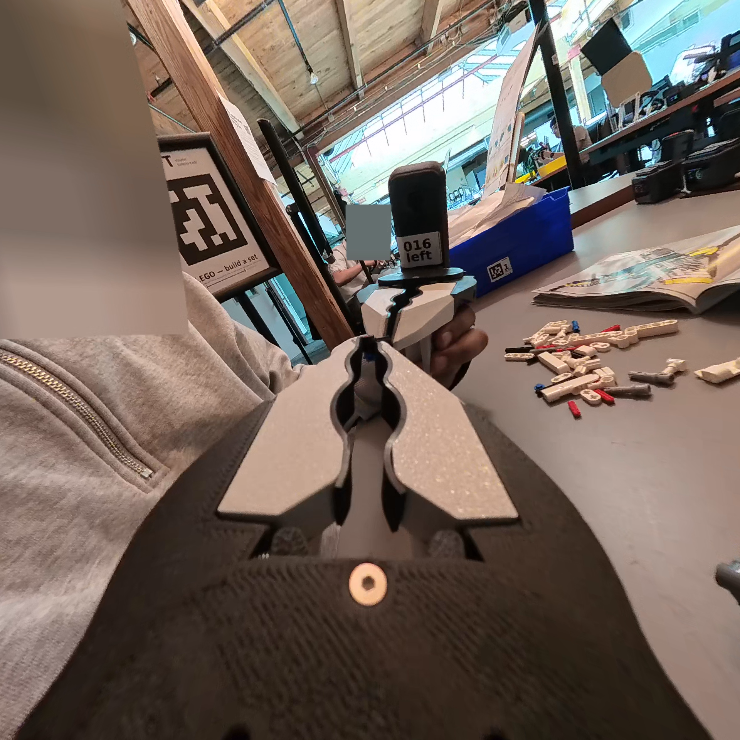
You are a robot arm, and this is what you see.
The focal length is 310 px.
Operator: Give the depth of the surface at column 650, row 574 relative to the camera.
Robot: 0.125 m
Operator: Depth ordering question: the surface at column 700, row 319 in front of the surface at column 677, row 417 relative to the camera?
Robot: nope
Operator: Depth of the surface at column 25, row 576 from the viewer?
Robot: 0.139 m
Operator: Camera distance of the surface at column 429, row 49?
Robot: 4.961 m
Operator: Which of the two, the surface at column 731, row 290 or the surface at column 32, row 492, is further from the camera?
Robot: the surface at column 731, row 290
